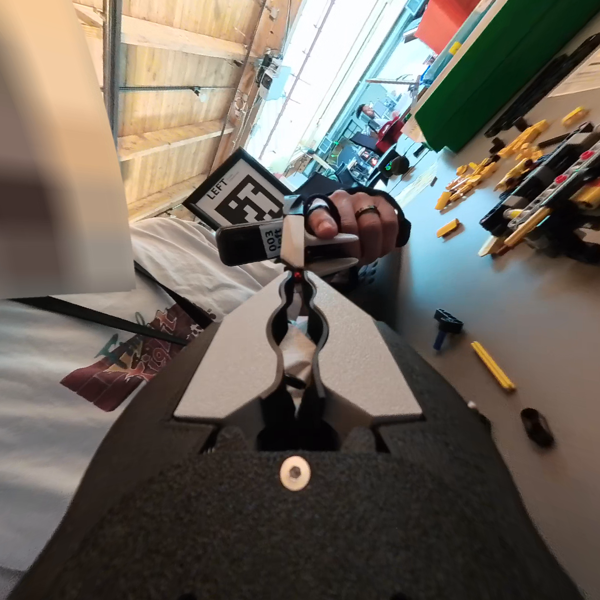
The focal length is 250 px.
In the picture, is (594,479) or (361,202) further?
(361,202)

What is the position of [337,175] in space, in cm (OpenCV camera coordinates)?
(62.1, -203.8, 412.0)

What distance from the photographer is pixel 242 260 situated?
0.29m

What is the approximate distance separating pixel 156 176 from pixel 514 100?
5083mm

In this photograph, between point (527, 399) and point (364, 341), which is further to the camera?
point (527, 399)

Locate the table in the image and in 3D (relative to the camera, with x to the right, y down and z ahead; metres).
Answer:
[454,282], at (0.139, -0.016, 0.227)

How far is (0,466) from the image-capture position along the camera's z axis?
182mm

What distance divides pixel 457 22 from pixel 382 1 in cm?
519.4

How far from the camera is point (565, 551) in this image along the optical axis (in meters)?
0.09

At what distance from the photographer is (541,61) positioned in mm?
364

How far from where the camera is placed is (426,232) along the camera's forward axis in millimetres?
350

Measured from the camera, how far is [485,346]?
16.0cm

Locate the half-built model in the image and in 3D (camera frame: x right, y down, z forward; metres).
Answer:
(548,201), at (0.132, -0.052, 0.134)

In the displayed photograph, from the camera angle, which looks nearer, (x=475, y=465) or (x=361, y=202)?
(x=475, y=465)

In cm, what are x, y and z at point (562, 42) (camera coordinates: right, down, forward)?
(36.5, -35.7, 35.0)

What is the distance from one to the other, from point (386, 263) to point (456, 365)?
212 mm

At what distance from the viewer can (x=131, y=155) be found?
3.24 m

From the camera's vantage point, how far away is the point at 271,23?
380.9 cm

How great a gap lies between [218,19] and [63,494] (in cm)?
504.6
